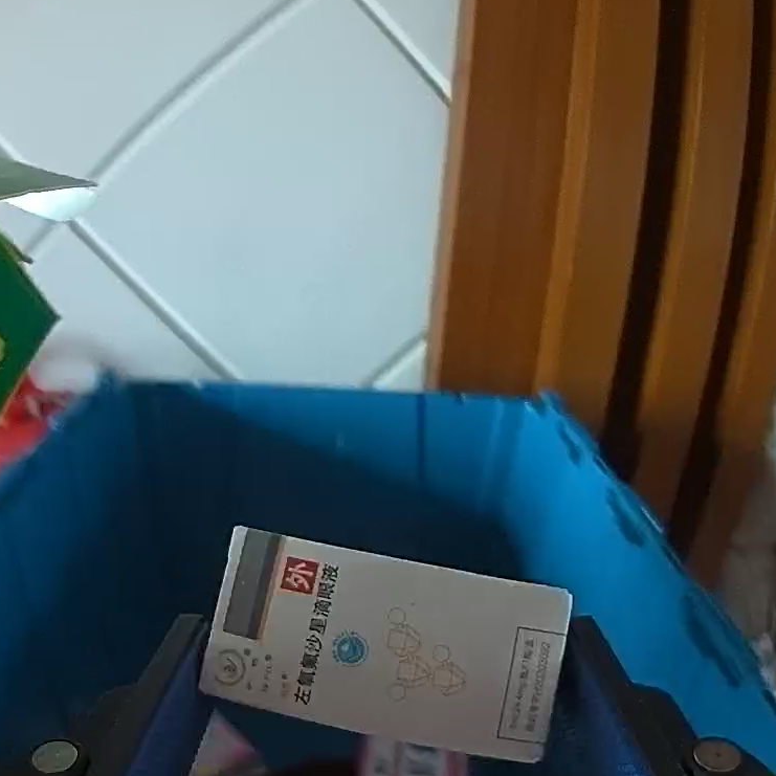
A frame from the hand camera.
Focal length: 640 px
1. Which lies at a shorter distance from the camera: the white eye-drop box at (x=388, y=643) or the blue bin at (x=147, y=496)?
The white eye-drop box
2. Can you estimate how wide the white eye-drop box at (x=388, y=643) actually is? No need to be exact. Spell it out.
Thirty-one millimetres
